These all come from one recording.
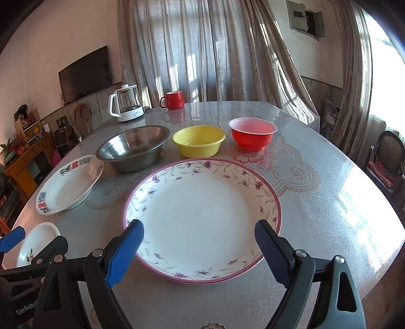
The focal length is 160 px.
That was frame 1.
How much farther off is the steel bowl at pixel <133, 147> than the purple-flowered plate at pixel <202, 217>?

15.2 cm

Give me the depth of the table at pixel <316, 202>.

20.5 cm

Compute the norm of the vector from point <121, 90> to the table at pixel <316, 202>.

78.1 cm

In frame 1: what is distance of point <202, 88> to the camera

163.6 cm

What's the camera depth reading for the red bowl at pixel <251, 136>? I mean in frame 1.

30.5 cm

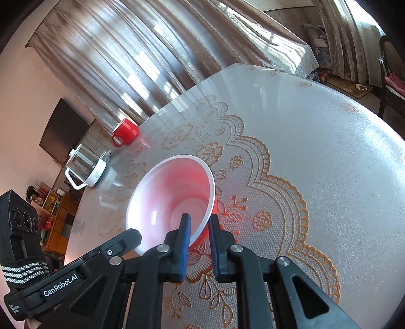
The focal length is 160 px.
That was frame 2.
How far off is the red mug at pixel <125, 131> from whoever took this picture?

53.1 cm

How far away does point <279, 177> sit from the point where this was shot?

15.6 cm

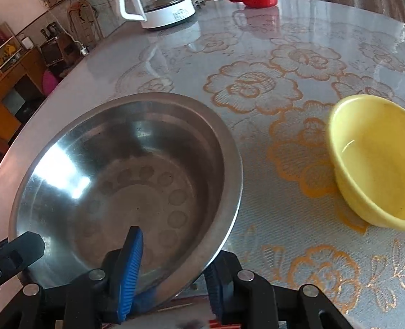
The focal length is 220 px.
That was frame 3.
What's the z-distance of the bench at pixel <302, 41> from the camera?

29.4 cm

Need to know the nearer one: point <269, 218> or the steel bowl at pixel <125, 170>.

point <269, 218>

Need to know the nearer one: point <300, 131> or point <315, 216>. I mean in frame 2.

point <315, 216>

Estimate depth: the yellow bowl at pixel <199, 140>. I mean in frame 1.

37.3 cm

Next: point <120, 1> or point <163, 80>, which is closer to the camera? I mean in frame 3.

point <163, 80>

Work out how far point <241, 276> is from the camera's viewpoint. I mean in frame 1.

13.9 cm

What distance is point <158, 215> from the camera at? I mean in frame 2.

19.5 cm

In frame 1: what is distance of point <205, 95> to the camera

169.1 cm

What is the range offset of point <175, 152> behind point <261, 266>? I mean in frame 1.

21.8 cm

